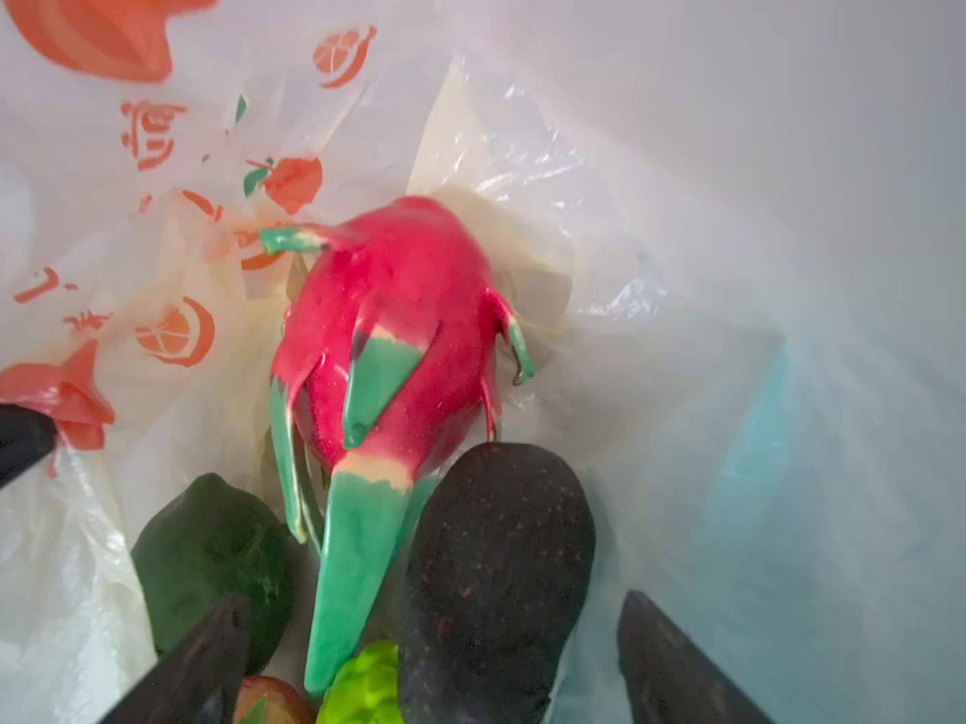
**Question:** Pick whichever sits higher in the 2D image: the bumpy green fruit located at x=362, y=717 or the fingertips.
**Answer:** In the 2D image, the fingertips appear higher than the bumpy green fruit located at x=362, y=717.

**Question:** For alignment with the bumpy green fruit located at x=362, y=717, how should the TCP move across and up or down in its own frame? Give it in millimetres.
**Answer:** Aligning the claw with the bumpy green fruit located at x=362, y=717 in the gripper's own frame takes 23 millimetres to the left and 85 millimetres down.

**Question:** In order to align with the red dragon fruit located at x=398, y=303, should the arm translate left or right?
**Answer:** Relative to the end effector, the red dragon fruit located at x=398, y=303 falls on the left.

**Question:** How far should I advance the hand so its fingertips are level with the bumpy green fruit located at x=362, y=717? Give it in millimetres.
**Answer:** The fingertips would draw even with the bumpy green fruit located at x=362, y=717 after a forward move of 26 millimetres.

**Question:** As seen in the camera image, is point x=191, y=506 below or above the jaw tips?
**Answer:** In the camera image, point x=191, y=506 is above the jaw tips.

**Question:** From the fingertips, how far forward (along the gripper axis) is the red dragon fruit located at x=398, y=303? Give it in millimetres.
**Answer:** To be level with the red dragon fruit located at x=398, y=303, the gripper must still advance 93 millimetres.

